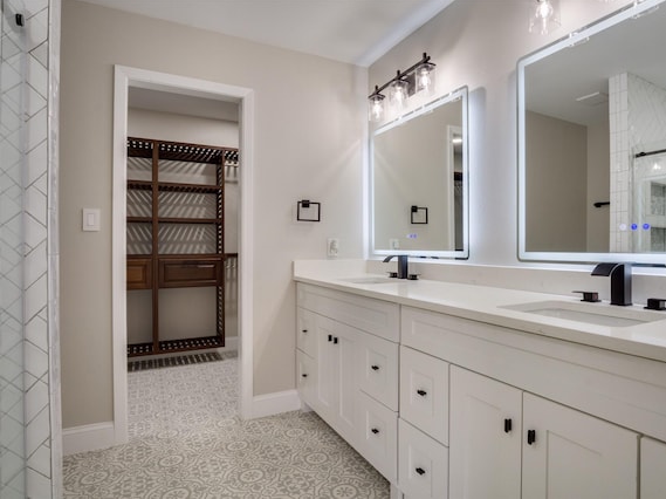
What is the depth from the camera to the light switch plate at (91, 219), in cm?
215.2
